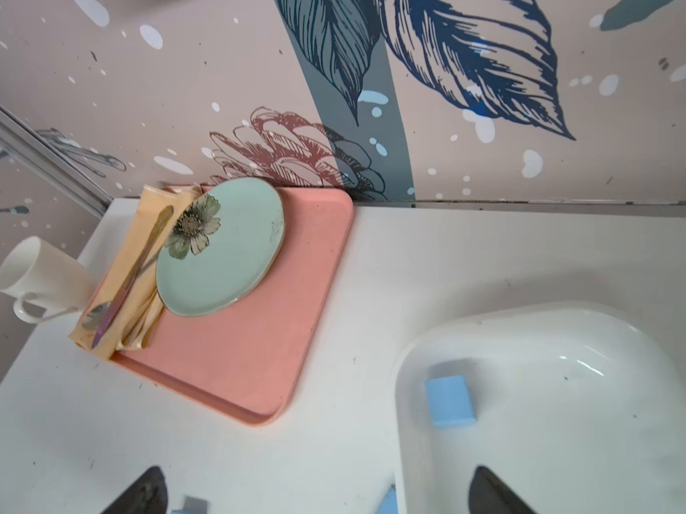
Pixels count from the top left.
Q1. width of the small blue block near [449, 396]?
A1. 1.2 in.

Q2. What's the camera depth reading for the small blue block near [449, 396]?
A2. 9.9 in.

